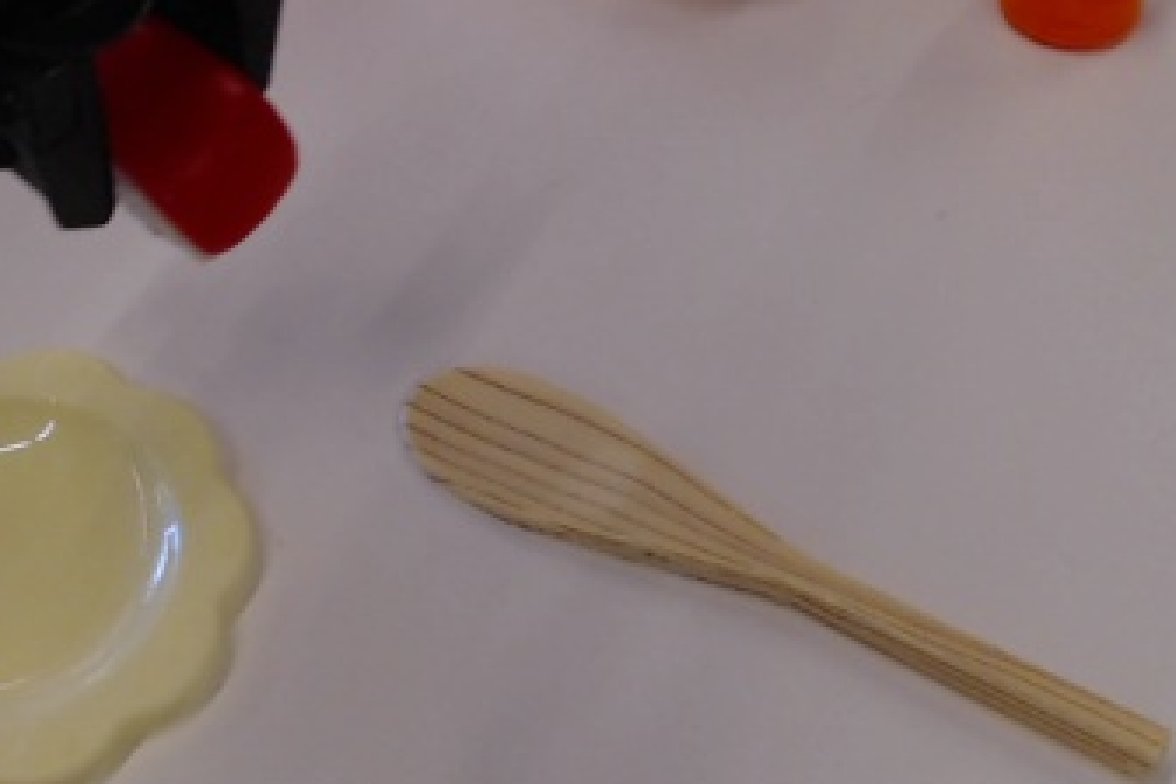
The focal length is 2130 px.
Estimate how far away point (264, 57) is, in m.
0.39
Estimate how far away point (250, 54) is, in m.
0.39
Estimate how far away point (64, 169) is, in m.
0.36
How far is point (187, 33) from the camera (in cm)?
39.8
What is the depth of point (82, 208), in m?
0.38
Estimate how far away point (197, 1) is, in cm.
38.8
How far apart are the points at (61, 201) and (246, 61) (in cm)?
4.5
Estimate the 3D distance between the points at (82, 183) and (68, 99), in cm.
2.4
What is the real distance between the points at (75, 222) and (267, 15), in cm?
5.1
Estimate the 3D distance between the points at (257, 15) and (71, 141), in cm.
4.5
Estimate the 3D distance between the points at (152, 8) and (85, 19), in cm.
4.4
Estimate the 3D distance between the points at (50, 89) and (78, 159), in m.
0.02
